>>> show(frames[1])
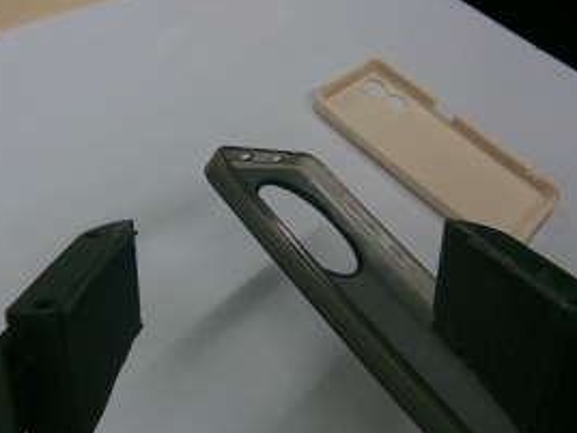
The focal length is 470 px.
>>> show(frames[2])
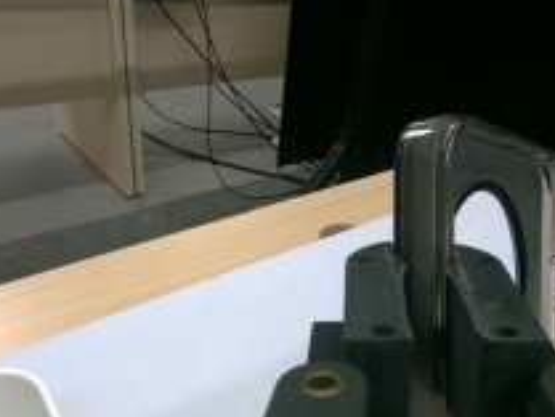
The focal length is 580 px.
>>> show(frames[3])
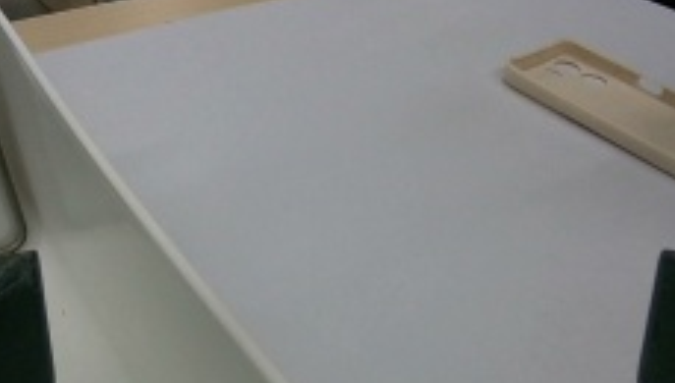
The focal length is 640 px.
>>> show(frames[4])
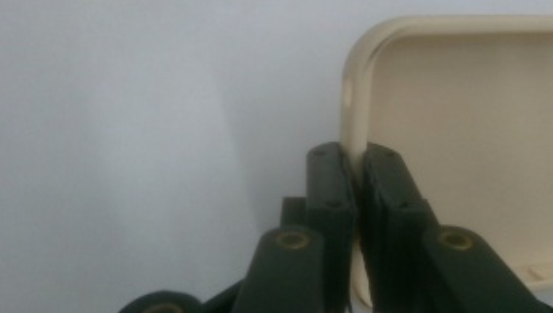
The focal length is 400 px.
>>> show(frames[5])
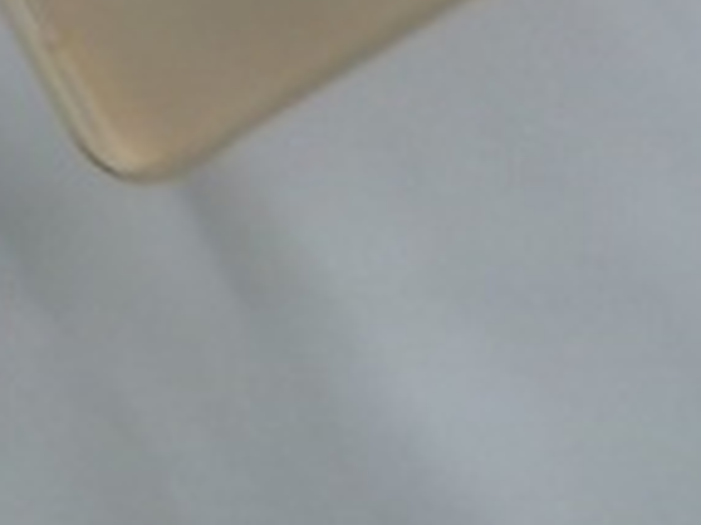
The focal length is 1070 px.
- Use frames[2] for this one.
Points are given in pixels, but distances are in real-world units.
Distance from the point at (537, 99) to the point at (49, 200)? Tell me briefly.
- approx 1389 millimeters
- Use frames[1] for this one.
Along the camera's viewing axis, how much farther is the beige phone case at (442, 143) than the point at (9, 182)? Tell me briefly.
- It's 91 millimeters deeper.
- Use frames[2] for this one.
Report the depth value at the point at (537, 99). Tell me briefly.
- Roughly 1178 millimeters.
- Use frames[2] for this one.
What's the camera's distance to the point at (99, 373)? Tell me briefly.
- Approximately 360 millimeters.
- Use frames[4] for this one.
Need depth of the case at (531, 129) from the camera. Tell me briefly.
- The depth is 89 millimeters.
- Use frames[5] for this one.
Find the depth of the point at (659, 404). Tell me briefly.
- 227 millimeters or so.
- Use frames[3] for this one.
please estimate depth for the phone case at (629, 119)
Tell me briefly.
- Somewhere near 415 millimeters.
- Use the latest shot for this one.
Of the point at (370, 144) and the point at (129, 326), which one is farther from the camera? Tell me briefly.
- The point at (370, 144) is more distant.
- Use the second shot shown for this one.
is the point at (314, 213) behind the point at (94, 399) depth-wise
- Yes
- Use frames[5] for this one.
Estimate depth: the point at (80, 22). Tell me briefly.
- Roughly 181 millimeters.
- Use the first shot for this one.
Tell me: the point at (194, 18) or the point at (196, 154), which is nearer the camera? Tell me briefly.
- The nearer one is the point at (196, 154).
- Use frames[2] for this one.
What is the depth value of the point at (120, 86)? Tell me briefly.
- Its depth is about 1667 millimeters.
